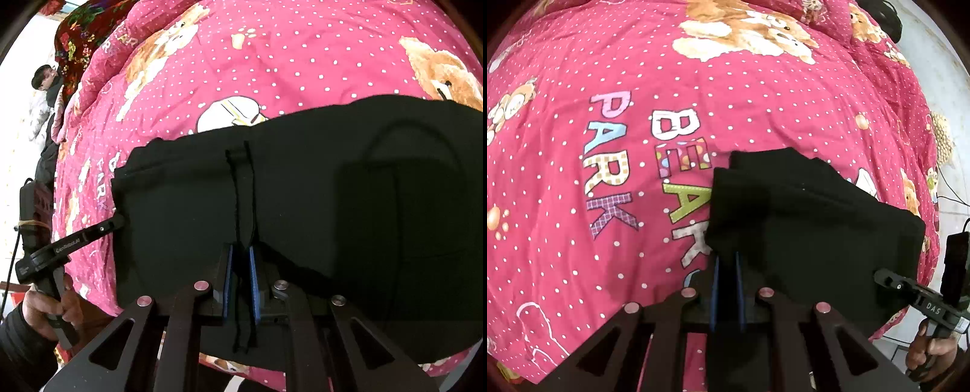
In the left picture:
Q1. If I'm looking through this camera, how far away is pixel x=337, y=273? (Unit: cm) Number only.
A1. 9.5

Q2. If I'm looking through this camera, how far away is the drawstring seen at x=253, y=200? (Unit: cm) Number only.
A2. 12.4

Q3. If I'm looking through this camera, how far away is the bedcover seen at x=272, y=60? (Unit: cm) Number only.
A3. 13.3

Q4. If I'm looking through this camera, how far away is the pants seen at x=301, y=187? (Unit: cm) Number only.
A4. 10.8

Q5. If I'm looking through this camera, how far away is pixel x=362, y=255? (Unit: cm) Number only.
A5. 8.7

